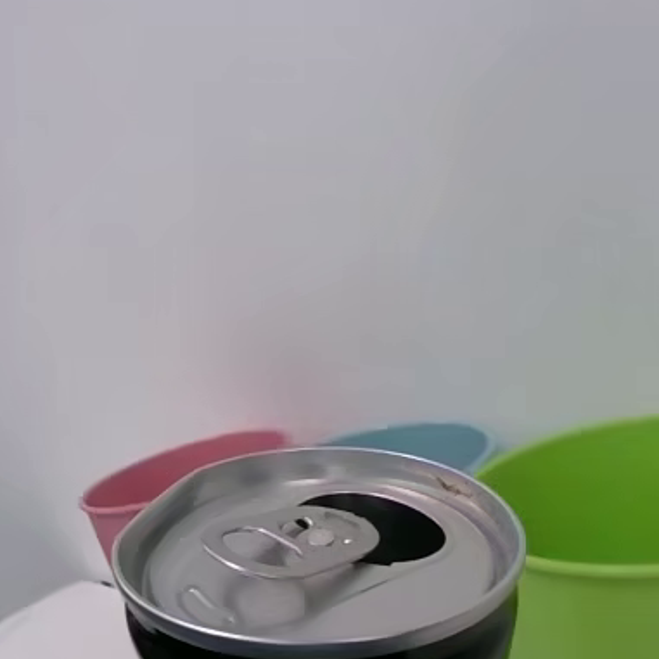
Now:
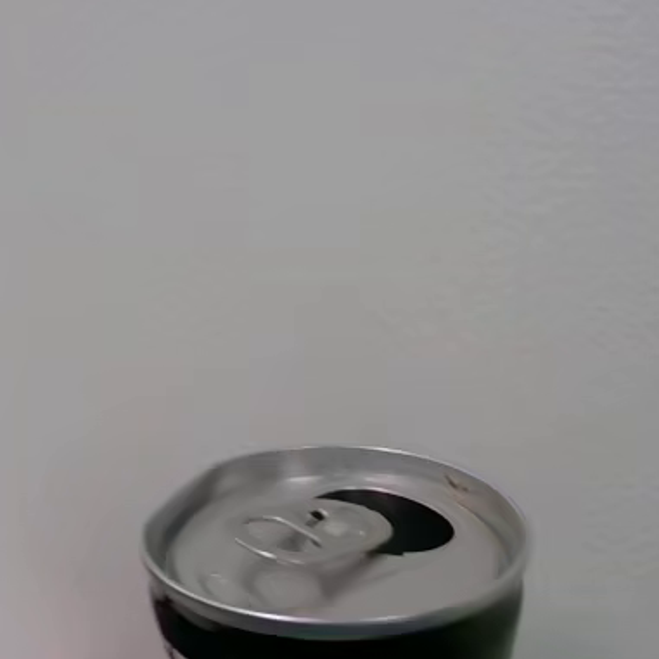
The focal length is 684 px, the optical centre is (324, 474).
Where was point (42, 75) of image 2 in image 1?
[208, 93]
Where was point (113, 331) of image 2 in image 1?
[253, 217]
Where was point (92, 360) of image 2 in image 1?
[244, 235]
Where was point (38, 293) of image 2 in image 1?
[215, 205]
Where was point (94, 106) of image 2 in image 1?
[234, 103]
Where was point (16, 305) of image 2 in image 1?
[204, 215]
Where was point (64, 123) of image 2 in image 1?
[221, 114]
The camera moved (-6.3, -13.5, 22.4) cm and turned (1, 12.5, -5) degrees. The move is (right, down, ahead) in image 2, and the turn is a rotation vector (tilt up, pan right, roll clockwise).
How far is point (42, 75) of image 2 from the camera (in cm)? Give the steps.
In image 1: (208, 93)
Lens distortion: too large to triangulate
Depth by eye ≈ 23.5 cm
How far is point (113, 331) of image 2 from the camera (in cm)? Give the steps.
In image 1: (253, 217)
Lens distortion: small
Without the rotation = (253, 217) rotated by (-1, -12.5, 5) degrees = (121, 207)
Parallax in y = 207 - 331 = -124 px
Pixels from centre = 207 - 474 = -267 px
Depth = (focal length × move down - pixels from centre × move ahead) / parallax = (684 × (-13.5) - (-267) × 22.4) / (-124) = (-9234 - (-5980.8)) / (-124) = -3253.2 / (-124) = 26.2 cm
